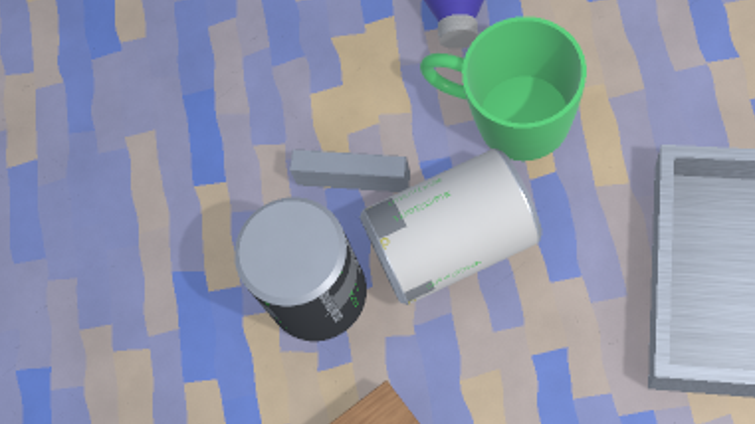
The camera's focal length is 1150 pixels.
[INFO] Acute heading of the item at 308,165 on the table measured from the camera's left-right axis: 7 deg
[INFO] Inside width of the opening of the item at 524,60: 8 cm
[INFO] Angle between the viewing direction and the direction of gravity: 21 deg
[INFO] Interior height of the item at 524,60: 7 cm
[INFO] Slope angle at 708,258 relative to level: 0 deg
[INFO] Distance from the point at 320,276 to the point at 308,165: 13 cm
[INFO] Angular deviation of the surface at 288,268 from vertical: 90 deg
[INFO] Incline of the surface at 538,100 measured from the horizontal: 0 deg
